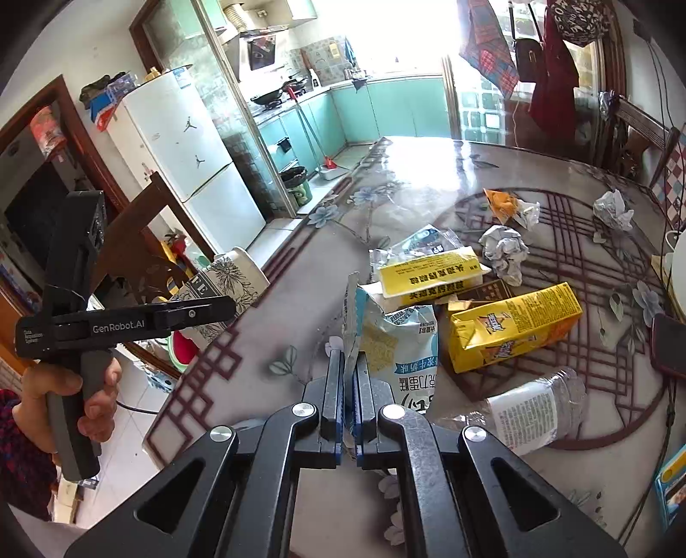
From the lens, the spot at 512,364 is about 8.7in away.
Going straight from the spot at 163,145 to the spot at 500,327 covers 69.4in.
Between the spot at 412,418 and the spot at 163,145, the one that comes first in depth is the spot at 412,418.
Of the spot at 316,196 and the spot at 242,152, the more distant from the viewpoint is the spot at 316,196.
